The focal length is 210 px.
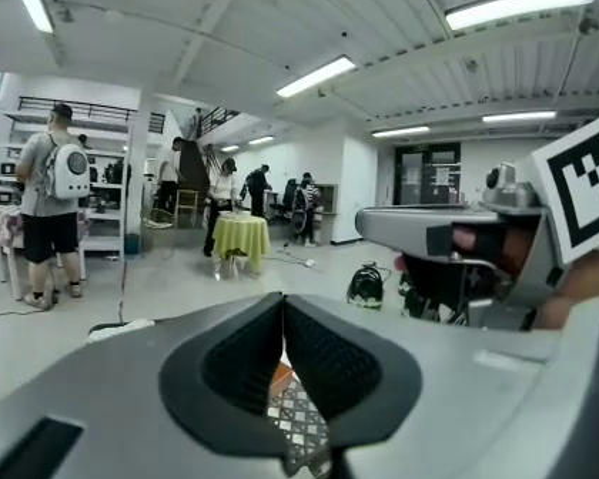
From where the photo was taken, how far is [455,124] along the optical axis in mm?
3479

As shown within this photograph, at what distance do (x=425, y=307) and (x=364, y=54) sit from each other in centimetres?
283.0

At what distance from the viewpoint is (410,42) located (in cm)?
163.6

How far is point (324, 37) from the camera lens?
1.723 m

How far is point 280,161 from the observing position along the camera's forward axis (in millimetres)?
5370

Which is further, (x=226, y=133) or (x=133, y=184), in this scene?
(x=226, y=133)

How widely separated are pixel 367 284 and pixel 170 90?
3952 mm

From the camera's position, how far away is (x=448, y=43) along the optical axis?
57.73 inches

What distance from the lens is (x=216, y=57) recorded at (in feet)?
6.853

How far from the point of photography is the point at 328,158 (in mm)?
4400

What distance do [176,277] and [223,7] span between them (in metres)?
2.901

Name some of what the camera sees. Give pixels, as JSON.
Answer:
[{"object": "hall", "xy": [52, 203]}]

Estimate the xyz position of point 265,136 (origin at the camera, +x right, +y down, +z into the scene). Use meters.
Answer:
(-0.855, -2.691, 5.117)

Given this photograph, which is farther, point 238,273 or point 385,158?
point 385,158

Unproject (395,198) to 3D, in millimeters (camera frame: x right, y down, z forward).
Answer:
(2653, -1029, 5646)

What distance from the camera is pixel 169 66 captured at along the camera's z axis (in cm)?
215.9

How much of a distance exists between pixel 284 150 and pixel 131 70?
388.7 centimetres

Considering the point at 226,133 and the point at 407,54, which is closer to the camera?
the point at 407,54
